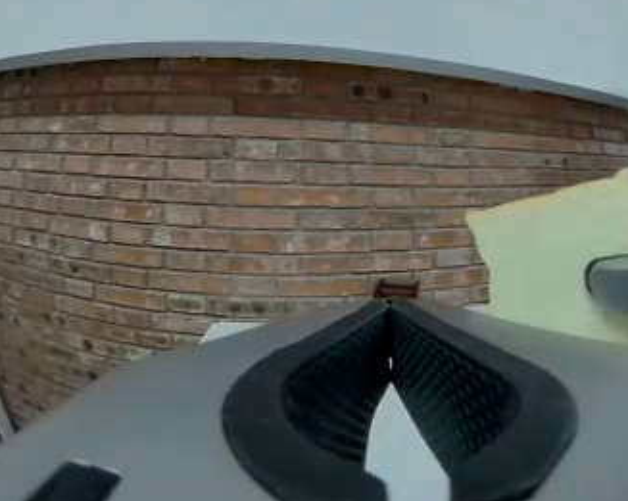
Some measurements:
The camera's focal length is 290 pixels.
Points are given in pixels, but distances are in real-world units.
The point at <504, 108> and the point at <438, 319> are 35.3 inches apart.
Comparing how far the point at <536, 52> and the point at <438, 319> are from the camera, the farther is the point at <536, 52>.
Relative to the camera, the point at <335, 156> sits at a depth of 28.3 inches.
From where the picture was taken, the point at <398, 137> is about 27.7 inches away.
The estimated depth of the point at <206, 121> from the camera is 27.9 inches.
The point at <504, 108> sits 26.5 inches from the camera.
